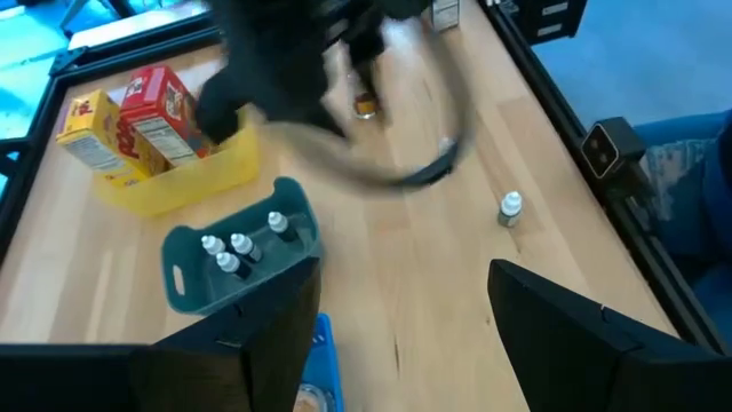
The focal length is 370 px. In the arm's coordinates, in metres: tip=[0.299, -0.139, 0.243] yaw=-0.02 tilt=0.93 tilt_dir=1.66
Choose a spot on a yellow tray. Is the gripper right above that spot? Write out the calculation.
Yellow tray: pixel (178, 188)
Going straight down, the gripper lands at: (427, 389)
Offset right in the picture ≈ -0.271 m
Offset up in the picture ≈ 0.217 m
Picture right, in the arm's axes = (cos(yaw), sin(yaw)) = (cos(-0.02), sin(-0.02)) = (1.000, -0.020)
Picture up, in the arm's axes = (-sin(yaw), cos(yaw)) = (0.020, 1.000)
Move = offset right × picture right + offset up × picture up = -0.271 × (1.000, -0.020) + 0.217 × (0.020, 1.000) = (-0.267, 0.222) m
Goal = tip + move = (0.299, -0.139) + (-0.267, 0.222) = (0.032, 0.083) m
Length of the move = √((-0.267)² + 0.222²) = 0.347 m
Lined up (within 0.02 m)? 0.347 ≥ 0.02, so no
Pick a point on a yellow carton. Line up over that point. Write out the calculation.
Yellow carton: pixel (97, 136)
Going straight down, the gripper lands at: (427, 389)
Offset right in the picture ≈ -0.321 m
Offset up in the picture ≈ 0.234 m
Picture right, in the arm's axes = (cos(yaw), sin(yaw)) = (cos(-0.02), sin(-0.02)) = (1.000, -0.020)
Picture up, in the arm's axes = (-sin(yaw), cos(yaw)) = (0.020, 1.000)
Move = offset right × picture right + offset up × picture up = -0.321 × (1.000, -0.020) + 0.234 × (0.020, 1.000) = (-0.316, 0.240) m
Goal = tip + move = (0.299, -0.139) + (-0.316, 0.240) = (-0.017, 0.101) m
Length of the move = √((-0.316)² + 0.240²) = 0.397 m
Lined up before moving (within 0.02 m)? 0.397 ≥ 0.02, so no
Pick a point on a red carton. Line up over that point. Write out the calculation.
Red carton: pixel (158, 102)
Going straight down, the gripper lands at: (427, 389)
Offset right in the picture ≈ -0.254 m
Offset up in the picture ≈ 0.264 m
Picture right, in the arm's axes = (cos(yaw), sin(yaw)) = (cos(-0.02), sin(-0.02)) = (1.000, -0.020)
Picture up, in the arm's axes = (-sin(yaw), cos(yaw)) = (0.020, 1.000)
Move = offset right × picture right + offset up × picture up = -0.254 × (1.000, -0.020) + 0.264 × (0.020, 1.000) = (-0.249, 0.269) m
Goal = tip + move = (0.299, -0.139) + (-0.249, 0.269) = (0.050, 0.130) m
Length of the move = √((-0.249)² + 0.269²) = 0.367 m
Lined up before moving (within 0.02 m)? 0.367 ≥ 0.02, so no
